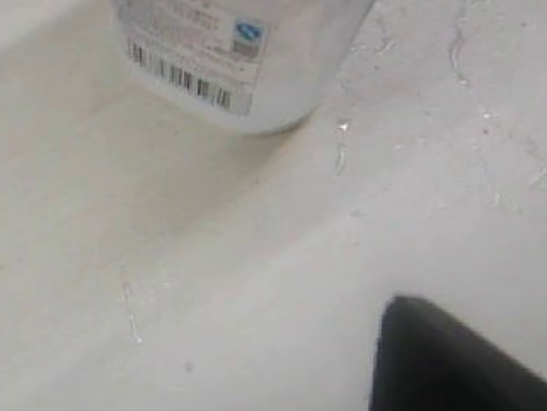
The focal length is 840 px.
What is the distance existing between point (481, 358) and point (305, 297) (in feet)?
0.403

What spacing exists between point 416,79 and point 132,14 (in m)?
0.087

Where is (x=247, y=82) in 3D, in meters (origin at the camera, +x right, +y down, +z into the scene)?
(-0.006, -0.031, 0.211)

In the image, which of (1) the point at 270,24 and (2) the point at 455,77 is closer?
(1) the point at 270,24

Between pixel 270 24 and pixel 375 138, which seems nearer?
pixel 270 24

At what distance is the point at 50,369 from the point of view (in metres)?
0.211

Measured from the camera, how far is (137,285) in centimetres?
22.0

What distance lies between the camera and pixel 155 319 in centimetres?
21.7

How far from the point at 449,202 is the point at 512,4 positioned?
2.62 inches

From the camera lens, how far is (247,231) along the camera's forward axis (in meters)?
0.227

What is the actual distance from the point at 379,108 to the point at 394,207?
0.097ft

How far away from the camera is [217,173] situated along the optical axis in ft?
0.760

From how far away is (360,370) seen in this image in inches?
8.64

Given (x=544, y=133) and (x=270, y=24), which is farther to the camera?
(x=544, y=133)

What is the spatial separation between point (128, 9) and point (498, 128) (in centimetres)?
10.9

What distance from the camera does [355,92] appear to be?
24.3cm

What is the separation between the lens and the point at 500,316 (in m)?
0.228

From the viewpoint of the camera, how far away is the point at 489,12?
0.840ft

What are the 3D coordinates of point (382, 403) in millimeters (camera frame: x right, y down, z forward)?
(15, 28, 124)

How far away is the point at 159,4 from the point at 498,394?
0.129 metres

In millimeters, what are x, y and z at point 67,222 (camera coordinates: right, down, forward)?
(-56, 5, 223)
